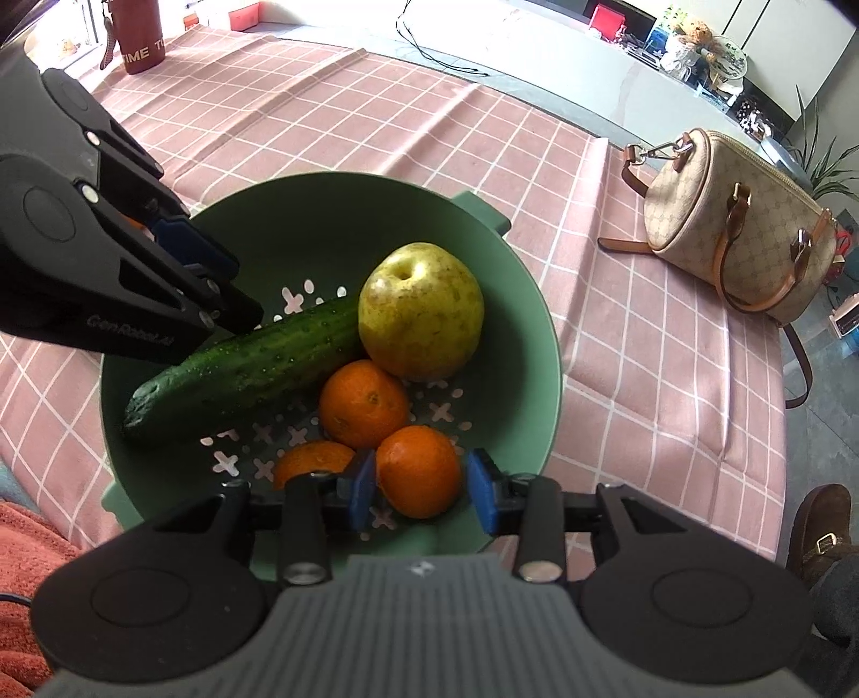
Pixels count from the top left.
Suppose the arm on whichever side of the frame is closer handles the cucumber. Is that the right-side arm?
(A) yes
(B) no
(B) no
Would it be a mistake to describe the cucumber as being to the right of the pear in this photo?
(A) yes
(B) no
(A) yes
